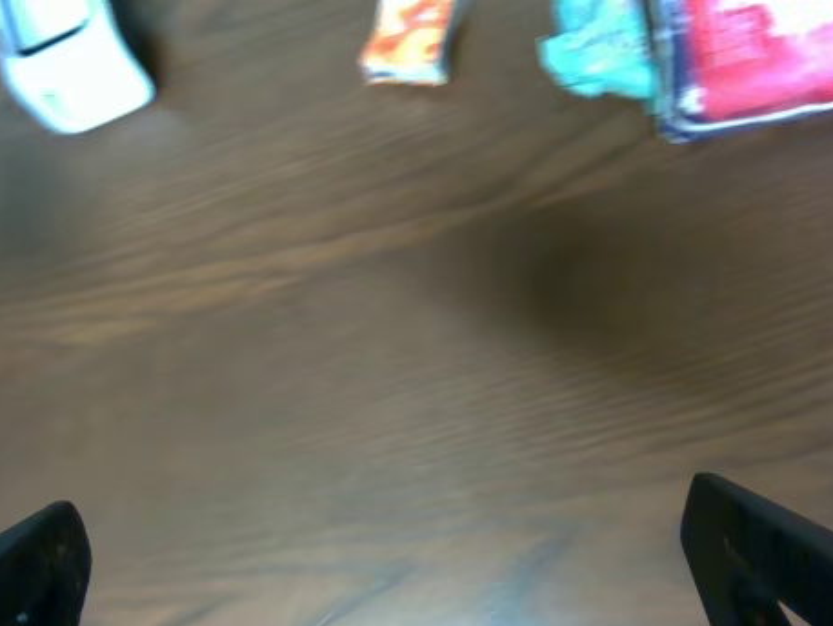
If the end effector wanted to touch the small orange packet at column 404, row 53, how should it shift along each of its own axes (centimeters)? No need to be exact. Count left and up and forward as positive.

(-2, 7, 34)

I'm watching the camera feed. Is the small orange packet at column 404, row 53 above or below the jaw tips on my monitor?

above

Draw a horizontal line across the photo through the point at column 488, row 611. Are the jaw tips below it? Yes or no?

no

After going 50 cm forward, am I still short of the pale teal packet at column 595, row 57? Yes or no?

no

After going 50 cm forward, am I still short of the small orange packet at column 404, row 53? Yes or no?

no

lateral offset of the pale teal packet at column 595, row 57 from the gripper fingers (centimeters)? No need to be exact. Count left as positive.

-13

